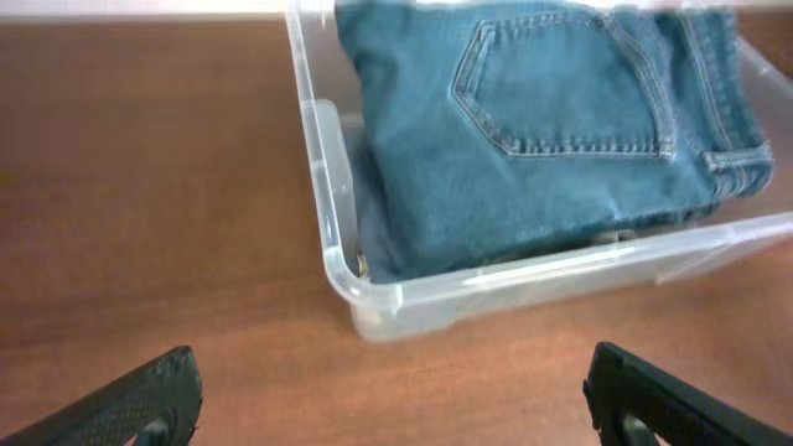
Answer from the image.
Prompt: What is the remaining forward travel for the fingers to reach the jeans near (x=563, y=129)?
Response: 221 millimeters

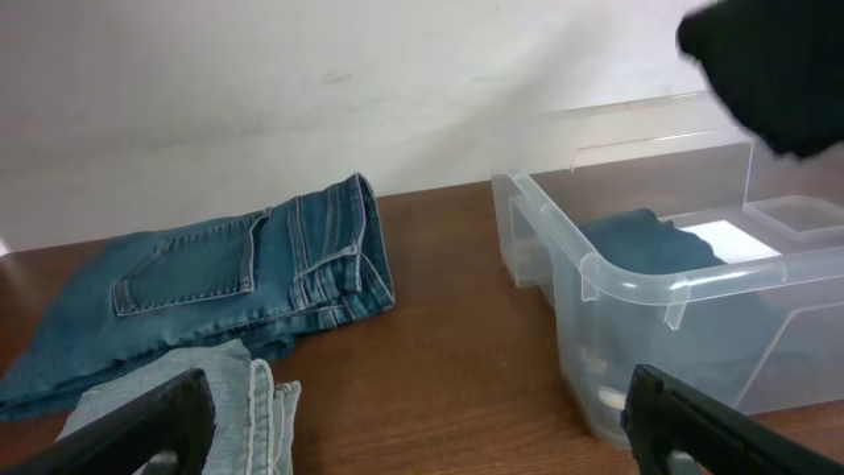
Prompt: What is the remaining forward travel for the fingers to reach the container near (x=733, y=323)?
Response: 93 millimeters

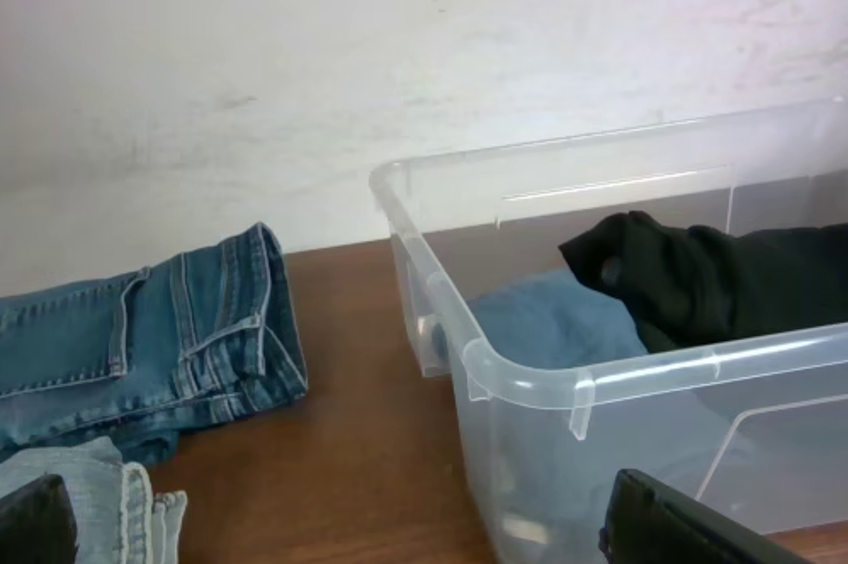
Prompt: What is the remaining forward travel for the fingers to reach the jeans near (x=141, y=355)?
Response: 263 millimeters

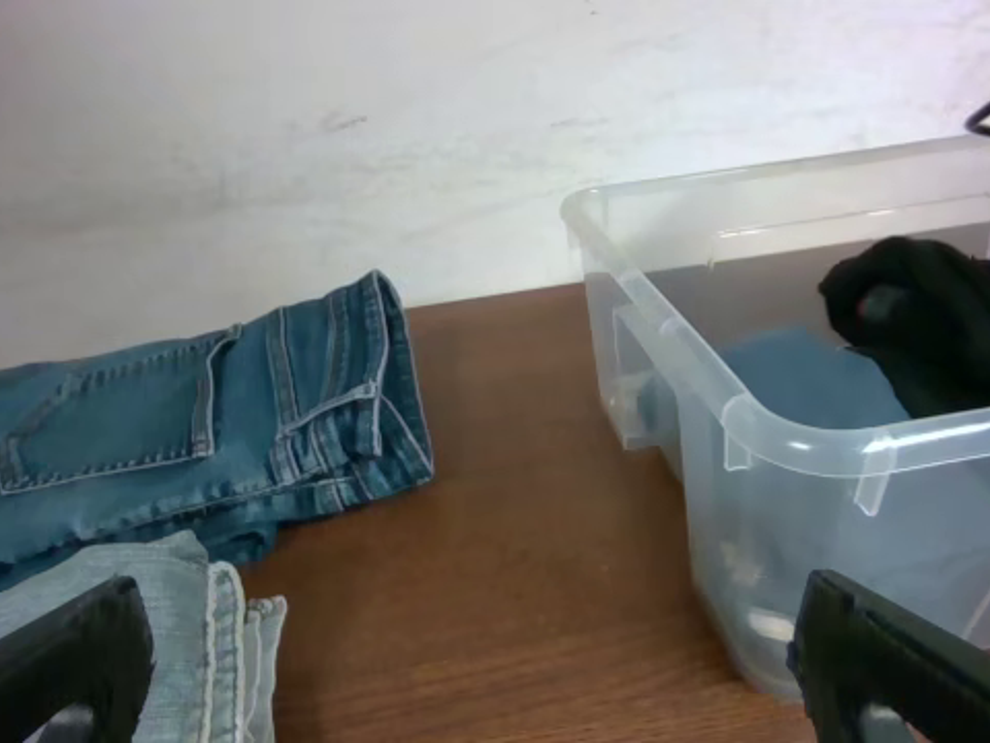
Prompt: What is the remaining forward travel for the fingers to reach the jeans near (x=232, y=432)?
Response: 263 millimeters

